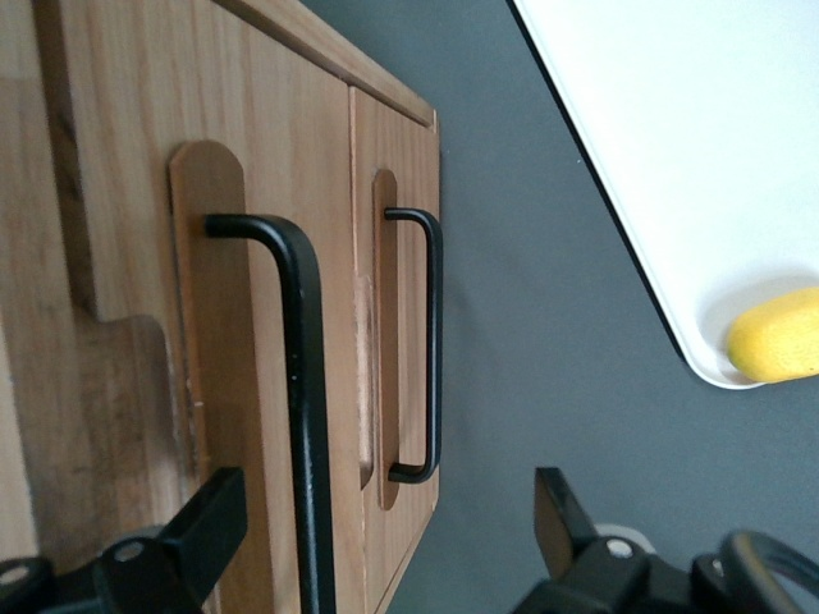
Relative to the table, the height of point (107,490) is 12.6 inches.
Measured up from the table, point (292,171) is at 8.8 inches.
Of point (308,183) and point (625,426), point (625,426) is lower.
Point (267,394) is 10.1 inches above the table.
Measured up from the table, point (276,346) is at 9.7 inches.
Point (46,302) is 12.9 inches above the table.
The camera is 15.8 inches above the table.
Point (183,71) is 11.0 inches above the table.
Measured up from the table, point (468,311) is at 0.0 inches.
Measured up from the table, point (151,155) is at 11.6 inches.
